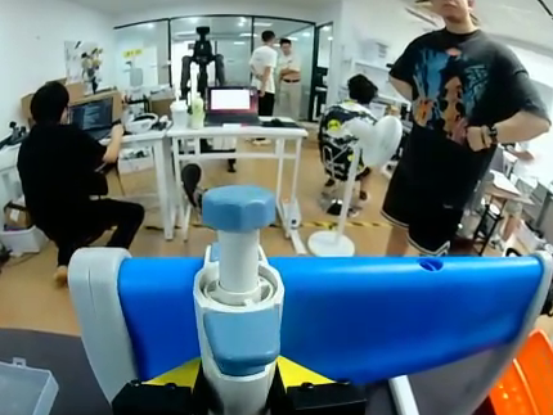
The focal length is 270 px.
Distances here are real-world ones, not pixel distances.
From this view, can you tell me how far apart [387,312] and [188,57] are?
295.2 centimetres

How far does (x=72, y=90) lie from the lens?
2.427 meters

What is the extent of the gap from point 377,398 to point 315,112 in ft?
19.135

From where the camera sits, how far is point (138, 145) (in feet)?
4.549

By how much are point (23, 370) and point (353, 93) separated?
225.2 cm

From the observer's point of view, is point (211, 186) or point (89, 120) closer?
point (89, 120)

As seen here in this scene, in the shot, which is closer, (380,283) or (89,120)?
(380,283)

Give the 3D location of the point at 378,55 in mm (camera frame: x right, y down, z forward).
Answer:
(1726, -2533, 3763)

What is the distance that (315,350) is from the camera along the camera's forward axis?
0.106 metres

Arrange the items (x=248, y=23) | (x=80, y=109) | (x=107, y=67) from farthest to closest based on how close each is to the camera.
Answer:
(x=248, y=23) → (x=107, y=67) → (x=80, y=109)

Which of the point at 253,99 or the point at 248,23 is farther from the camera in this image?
the point at 248,23

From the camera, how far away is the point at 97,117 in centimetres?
145.2

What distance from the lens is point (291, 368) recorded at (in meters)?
0.086

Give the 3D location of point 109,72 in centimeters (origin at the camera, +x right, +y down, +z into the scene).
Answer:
(-290.3, -270.6, 396.4)

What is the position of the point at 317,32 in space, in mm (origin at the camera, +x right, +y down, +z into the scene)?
(944, -3605, 4720)

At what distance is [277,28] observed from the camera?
466.5 centimetres

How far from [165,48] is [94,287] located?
574.1 centimetres

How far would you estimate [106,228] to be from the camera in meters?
1.260

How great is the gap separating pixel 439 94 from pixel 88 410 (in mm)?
1272

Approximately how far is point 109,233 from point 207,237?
0.699 metres

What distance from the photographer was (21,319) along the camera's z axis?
3.126 feet

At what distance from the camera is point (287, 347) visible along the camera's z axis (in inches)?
4.07

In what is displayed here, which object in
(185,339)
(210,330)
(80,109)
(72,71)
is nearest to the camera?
(210,330)
